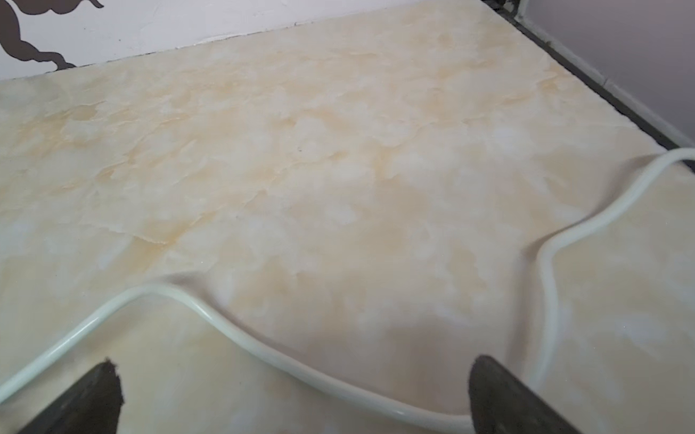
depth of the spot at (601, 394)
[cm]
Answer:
16.4
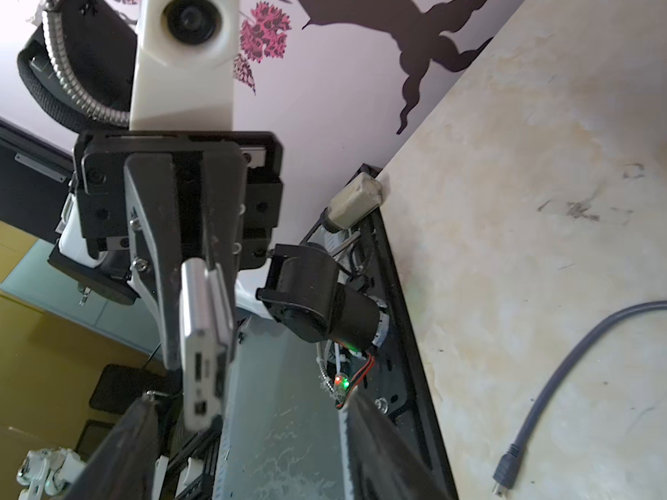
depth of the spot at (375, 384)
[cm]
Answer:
45.1
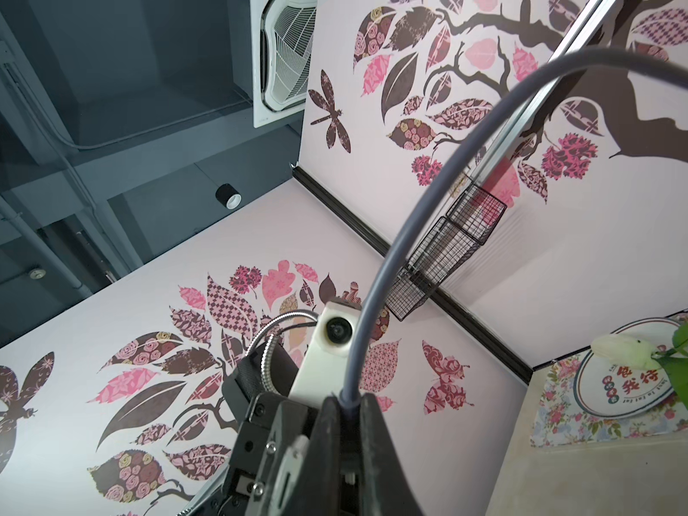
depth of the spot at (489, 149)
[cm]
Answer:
56.4
